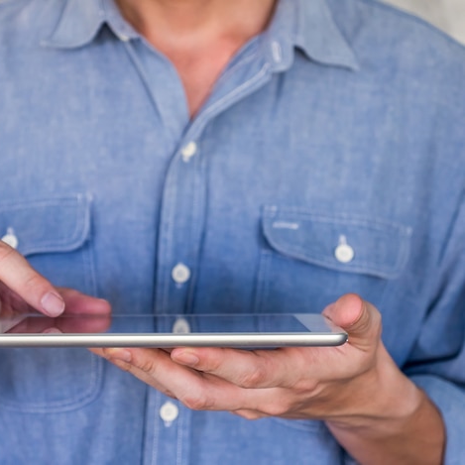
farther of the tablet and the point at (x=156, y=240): The point at (x=156, y=240)
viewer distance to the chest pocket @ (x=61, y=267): 98.3 cm
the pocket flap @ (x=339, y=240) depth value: 97.3 cm
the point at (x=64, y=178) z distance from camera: 98.3 cm
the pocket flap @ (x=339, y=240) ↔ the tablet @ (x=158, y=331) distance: 24.3 cm
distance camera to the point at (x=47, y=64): 101.0 cm
